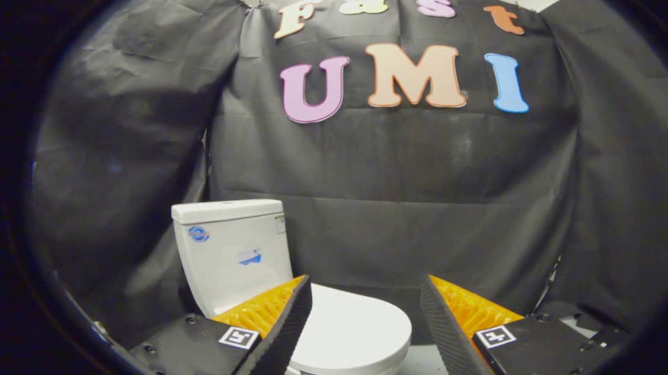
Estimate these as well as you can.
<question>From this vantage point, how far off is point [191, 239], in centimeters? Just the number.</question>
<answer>44.9</answer>
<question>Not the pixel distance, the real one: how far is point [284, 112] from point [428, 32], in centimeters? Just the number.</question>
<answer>68.3</answer>
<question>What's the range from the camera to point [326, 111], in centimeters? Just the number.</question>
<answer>80.2</answer>
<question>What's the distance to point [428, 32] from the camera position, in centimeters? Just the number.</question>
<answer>62.3</answer>
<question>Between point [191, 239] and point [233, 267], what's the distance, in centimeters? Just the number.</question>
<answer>14.5</answer>
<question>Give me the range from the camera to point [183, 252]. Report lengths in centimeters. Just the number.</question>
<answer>46.8</answer>
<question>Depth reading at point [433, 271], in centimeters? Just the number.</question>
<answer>69.6</answer>
